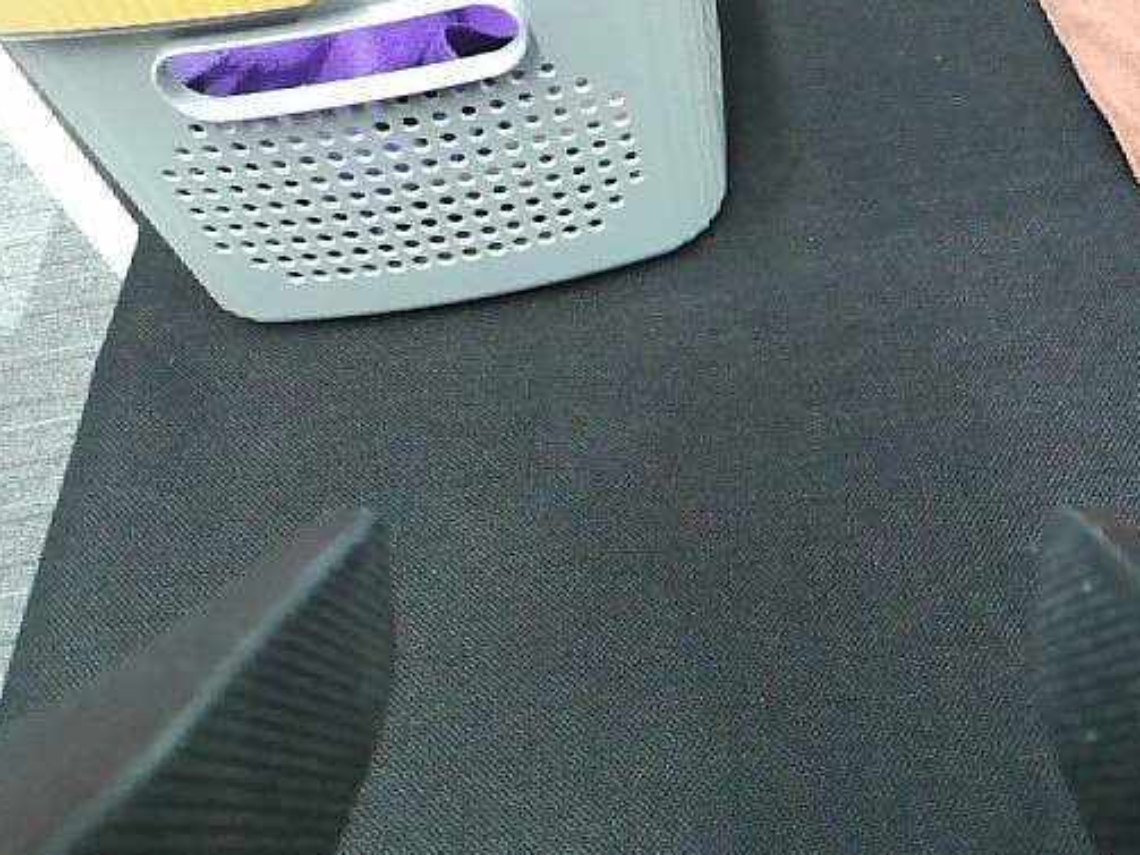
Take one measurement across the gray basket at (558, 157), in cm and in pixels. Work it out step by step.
Physical size ~ 22.1 cm
Opposite edges: (134, 202), (713, 9)
Size in pixels = sqrt((713 - 134)**2 + (202 - 9)**2) = 610 px
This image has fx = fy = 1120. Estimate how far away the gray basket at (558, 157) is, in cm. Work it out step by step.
Depth = focal length * physical size / size in pixels = 1120 * 22.1 / 610 = 40.6 cm
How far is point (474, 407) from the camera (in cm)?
44.0
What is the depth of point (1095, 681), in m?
0.10
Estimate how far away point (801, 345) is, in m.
0.44
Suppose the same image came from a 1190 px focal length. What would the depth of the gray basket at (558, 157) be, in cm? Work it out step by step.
Depth = focal length * physical size / size in pixels = 1190 * 22.1 / 610 = 43.1 cm
